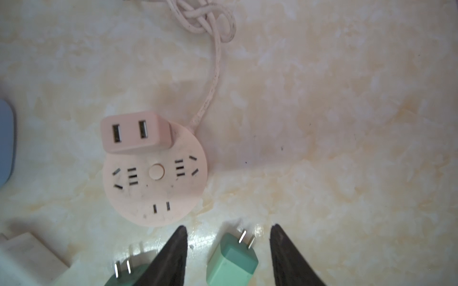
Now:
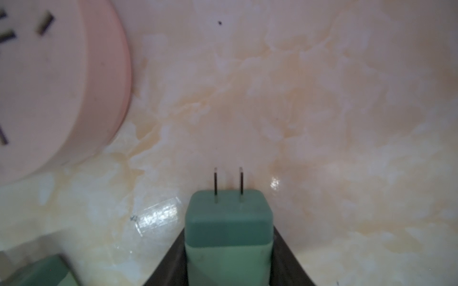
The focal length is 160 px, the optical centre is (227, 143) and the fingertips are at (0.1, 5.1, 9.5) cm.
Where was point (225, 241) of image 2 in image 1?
[236, 262]
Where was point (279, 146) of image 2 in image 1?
[266, 218]
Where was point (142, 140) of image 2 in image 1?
[204, 207]
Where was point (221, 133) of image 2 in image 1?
[241, 209]
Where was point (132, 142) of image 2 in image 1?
[199, 207]
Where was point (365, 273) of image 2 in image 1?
out of view
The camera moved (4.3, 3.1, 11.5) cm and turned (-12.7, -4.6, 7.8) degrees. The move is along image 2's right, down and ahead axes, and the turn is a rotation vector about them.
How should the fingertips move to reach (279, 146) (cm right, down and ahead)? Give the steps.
Match in image 1: (266, 218)
Lens distortion: small, but non-square pixels can throw off triangulation
Estimated depth ≈ 9.3 cm
Right of the camera = (x − centre x) × depth ÷ focal length = (279 − 227) × 9.3 ÷ 160 = 3.0 cm
Down from the camera = (y − centre y) × depth ÷ focal length = (146 − 143) × 9.3 ÷ 160 = 0.2 cm
From the fingertips = (right, down, depth) − fingertips = (3.0, 0.2, 9.3) − (0.1, 5.1, 9.5) = (2.9, -4.9, -0.2) cm
Between the fingers? no
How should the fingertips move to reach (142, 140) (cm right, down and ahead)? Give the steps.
Match in image 1: (204, 207)
Lens distortion: small
With the camera's turn undone = (204, 207) rotated by (12.7, 4.6, -7.8) degrees = (224, 170)
Parallax in x = 224 − 142 = 82 px
Pixels from centre = 224 − 227 = -3 px
Depth = (focal length × move right − pixels from centre × move ahead) ÷ parallax = (160 × 4.3 − (-3) × 11.5) ÷ 82 = (688 − (-34.5)) ÷ 82 = 722.5 ÷ 82 = 8.8 cm
Right of the camera = (x − centre x) × depth ÷ focal length = (142 − 227) × 8.8 ÷ 160 = -4.7 cm
Down from the camera = (y − centre y) × depth ÷ focal length = (140 − 143) × 8.8 ÷ 160 = -0.2 cm
From the fingertips = (right, down, depth) − fingertips = (-4.7, -0.2, 8.8) − (0.1, 5.1, 9.5) = (-4.8, -5.3, -0.7) cm
Between the fingers? no
